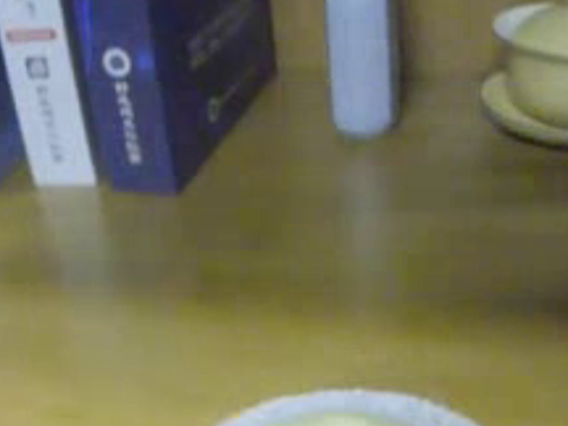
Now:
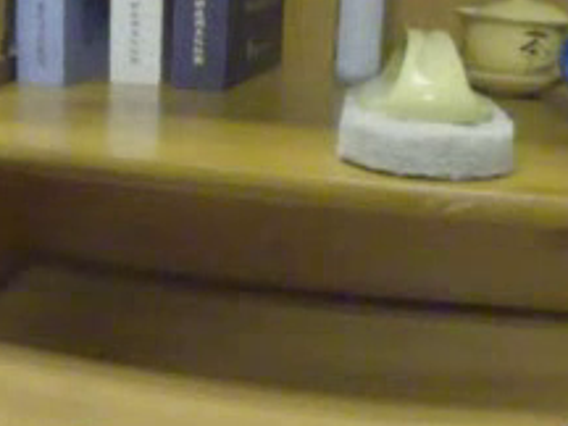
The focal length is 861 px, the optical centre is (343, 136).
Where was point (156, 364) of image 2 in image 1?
out of view
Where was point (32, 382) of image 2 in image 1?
out of view
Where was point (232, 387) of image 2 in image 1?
out of view
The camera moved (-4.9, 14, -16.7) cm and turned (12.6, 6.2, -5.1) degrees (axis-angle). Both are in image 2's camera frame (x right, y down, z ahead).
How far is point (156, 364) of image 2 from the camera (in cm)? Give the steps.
Match in image 1: out of view, so can't triangulate
Depth by eye ≈ 40.4 cm
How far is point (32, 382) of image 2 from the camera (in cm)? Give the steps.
Match in image 1: out of view, so can't triangulate
Depth by eye ≈ 37.1 cm
